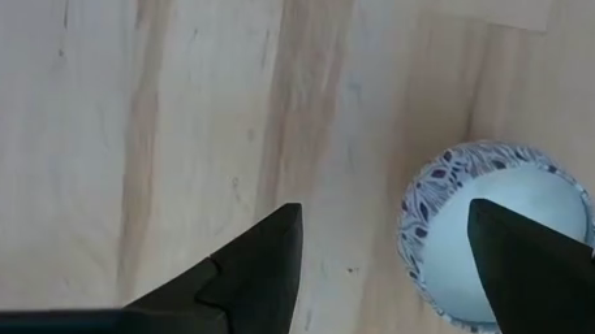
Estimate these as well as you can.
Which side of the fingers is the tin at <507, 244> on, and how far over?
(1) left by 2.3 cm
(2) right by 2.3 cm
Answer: 2
